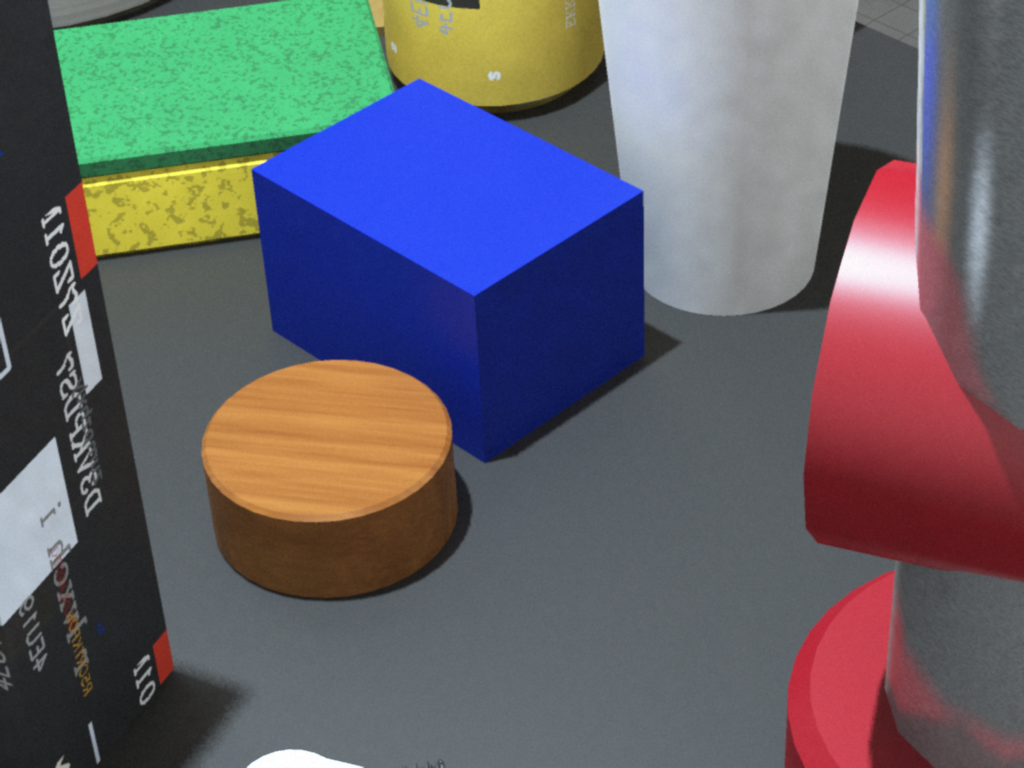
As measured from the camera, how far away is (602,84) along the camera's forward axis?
662 millimetres

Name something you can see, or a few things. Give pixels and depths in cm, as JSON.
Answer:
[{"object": "cylinder", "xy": [331, 478], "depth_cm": 49.4}]

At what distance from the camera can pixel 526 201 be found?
1.741 ft

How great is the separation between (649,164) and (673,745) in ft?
0.504

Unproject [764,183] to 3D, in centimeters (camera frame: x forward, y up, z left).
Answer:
(54.5, 4.8, -6.0)

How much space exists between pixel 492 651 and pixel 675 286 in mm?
127

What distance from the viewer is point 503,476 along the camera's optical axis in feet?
1.736

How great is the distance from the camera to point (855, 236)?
36.1 centimetres

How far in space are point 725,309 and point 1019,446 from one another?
227mm

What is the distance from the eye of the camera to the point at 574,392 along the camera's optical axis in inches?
21.54

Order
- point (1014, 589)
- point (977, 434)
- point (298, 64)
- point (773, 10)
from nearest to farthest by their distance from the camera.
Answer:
point (977, 434) < point (1014, 589) < point (773, 10) < point (298, 64)

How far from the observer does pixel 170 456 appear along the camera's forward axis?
0.540m

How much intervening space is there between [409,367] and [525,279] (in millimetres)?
41

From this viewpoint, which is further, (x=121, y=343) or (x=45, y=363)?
(x=121, y=343)

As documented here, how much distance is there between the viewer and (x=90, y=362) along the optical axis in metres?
0.424

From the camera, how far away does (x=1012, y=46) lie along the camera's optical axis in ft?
0.955

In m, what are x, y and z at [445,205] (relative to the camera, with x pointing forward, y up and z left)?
(0.531, 0.041, 0.015)

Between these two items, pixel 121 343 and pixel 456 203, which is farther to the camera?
pixel 121 343
